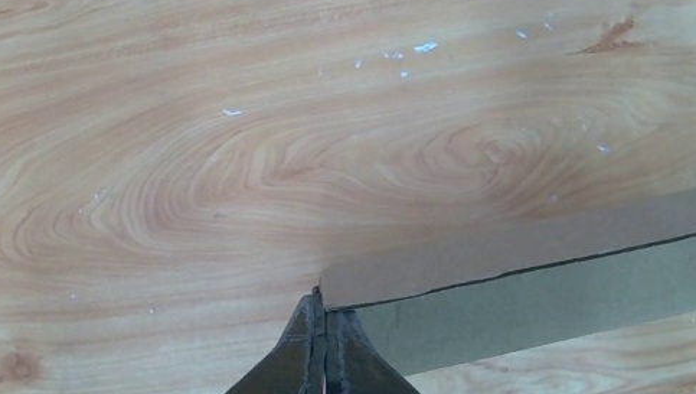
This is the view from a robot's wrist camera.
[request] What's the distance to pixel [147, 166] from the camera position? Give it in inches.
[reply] About 9.4 inches.
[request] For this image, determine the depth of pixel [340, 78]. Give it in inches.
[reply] About 9.6 inches.
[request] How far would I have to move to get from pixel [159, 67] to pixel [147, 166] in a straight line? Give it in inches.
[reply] About 1.5 inches.
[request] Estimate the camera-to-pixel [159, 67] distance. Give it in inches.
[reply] About 9.6 inches.
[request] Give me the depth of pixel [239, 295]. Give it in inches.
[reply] About 9.2 inches.
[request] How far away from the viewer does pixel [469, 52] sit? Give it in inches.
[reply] About 9.7 inches.
